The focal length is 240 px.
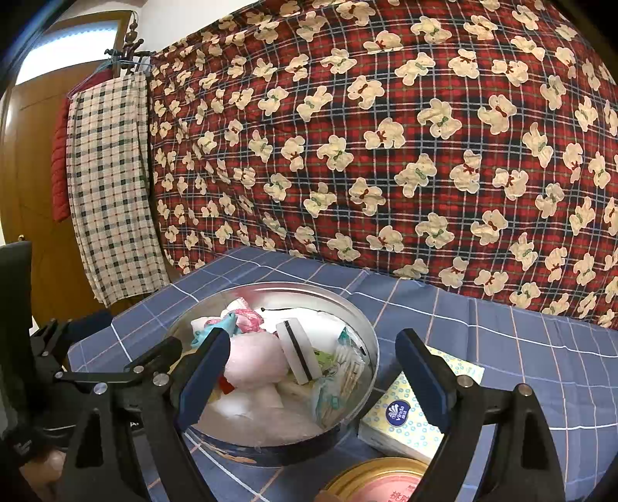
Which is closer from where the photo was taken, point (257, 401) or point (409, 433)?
point (409, 433)

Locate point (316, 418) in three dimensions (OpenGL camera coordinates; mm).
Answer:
(5, -147, -196)

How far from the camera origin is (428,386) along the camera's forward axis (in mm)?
74

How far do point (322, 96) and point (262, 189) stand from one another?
0.262 m

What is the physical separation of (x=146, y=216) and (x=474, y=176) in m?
1.065

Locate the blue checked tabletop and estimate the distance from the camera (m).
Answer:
(502,347), 0.280 m

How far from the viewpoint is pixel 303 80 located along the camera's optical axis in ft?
1.271

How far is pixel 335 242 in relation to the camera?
0.523m

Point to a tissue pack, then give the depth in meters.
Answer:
(409, 415), 0.172 meters

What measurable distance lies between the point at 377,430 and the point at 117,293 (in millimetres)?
1126

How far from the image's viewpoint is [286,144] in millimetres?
462

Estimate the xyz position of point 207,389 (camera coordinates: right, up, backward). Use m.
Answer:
(-0.043, -0.051, -0.082)

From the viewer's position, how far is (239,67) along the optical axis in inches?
17.27

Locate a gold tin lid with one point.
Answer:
(381,480)

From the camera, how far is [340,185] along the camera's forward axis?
44.7 cm

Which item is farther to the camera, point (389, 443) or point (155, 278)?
point (155, 278)

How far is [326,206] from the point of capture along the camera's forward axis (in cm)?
48.8

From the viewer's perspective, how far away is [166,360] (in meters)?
0.122

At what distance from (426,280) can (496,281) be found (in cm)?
16.2

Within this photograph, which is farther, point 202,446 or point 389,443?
point 202,446
